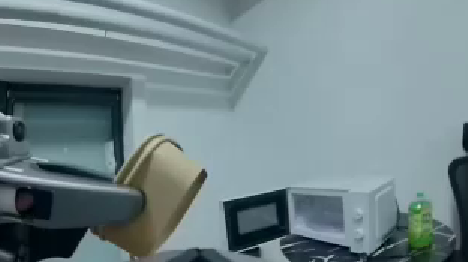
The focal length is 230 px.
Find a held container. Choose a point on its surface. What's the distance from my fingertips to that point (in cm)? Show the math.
Where the fingertips would meet: pixel (188, 241), depth ≈ 10.7 cm
Held container: pixel (161, 175), depth ≈ 17.4 cm
Ahead = object depth - fingertip depth = 17.4 - 10.7 = 6.7 cm
Right of the fingertips ≈ -2.6 cm
Down from the fingertips ≈ -2.1 cm
Total distance = √(ahead² + right² + down²) = √(6.7² + (-2.6)² + (-2.1)²) = 7.5 cm
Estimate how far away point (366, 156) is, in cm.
124.8
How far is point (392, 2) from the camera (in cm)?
104.5
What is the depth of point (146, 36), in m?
1.468
